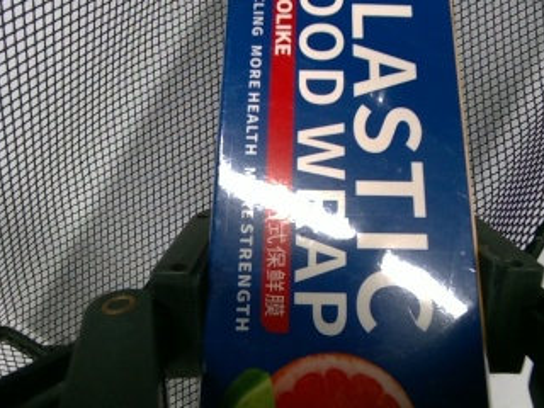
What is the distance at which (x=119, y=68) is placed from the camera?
0.194 meters

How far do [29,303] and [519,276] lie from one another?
0.713 feet

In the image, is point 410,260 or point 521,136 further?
point 521,136

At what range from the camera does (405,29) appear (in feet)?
0.224

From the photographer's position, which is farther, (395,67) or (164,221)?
(164,221)

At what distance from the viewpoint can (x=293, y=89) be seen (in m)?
0.067

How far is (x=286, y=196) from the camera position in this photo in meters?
0.062

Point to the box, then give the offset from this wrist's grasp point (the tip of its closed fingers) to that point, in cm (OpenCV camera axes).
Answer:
(347,170), offset (-0.4, -1.2, -4.9)

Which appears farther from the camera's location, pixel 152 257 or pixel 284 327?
pixel 152 257

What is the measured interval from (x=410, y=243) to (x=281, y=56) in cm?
4.1

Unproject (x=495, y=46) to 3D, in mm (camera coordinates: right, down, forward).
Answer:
(103, -73, 163)

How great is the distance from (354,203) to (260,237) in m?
0.017

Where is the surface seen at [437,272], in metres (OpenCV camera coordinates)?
(0.027, 0.011, 0.059)

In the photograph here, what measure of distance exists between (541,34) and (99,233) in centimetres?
23.2

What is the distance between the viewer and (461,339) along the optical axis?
57mm

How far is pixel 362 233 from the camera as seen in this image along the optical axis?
6.0 centimetres

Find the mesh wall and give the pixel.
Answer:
(67, 153)

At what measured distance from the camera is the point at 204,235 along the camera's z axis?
0.078 metres

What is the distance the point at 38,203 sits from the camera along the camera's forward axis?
19.8 cm
